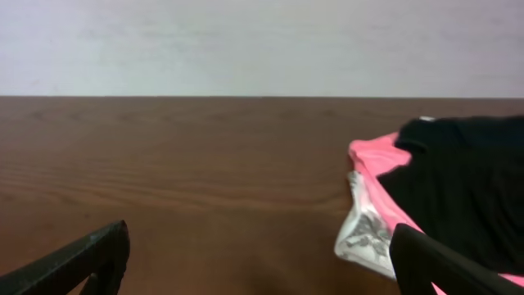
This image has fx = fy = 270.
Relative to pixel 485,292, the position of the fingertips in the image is higher.
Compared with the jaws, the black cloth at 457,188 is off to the right.
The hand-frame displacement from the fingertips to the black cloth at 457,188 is 21.7 cm to the right, 9.1 cm down and 17.5 cm forward.
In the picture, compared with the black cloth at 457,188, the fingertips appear lower.
